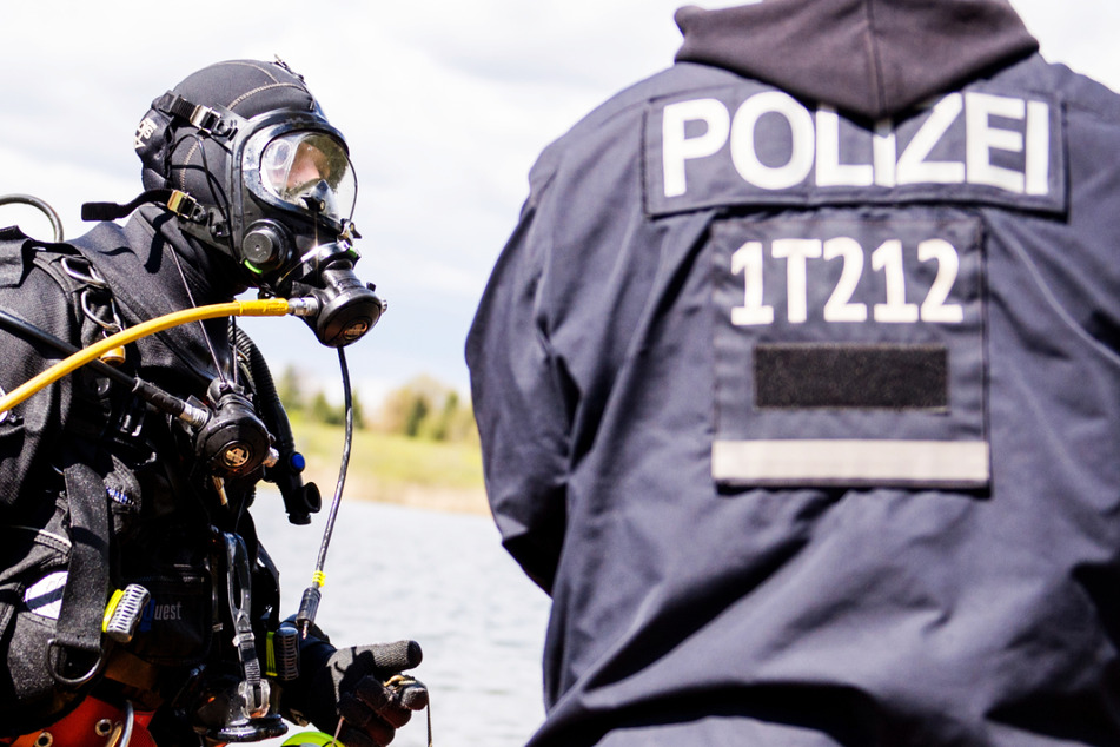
Camera-to-black plastic regulator mouthpiece seen at (x=232, y=434) range? Roughly is fine. Answer in a sentence.
That's 2.1 m.

which is nearer, the white lettering patch seen at (x=854, y=154) or the diver's full face mask
Answer in a sentence.
That's the white lettering patch.

From the camera, how far is the mask visor? Roughly is fine. Tell me briefly.
Looks like 2.3 m.

Distance of the spot at pixel (x=671, y=271) from camera < 0.8 m?
no

please estimate depth for the spot at pixel (x=850, y=351)
Roughly is fine. Tell me briefly.
About 1.4 m.

Find the distance between the spot at pixel (x=617, y=215) and the camera. Roughly is fine. Tell me briefly.
1.4 m or so.

depth of the spot at pixel (x=570, y=170)
Roughly is fine. Tell me briefly.
Roughly 1.4 m from the viewpoint.

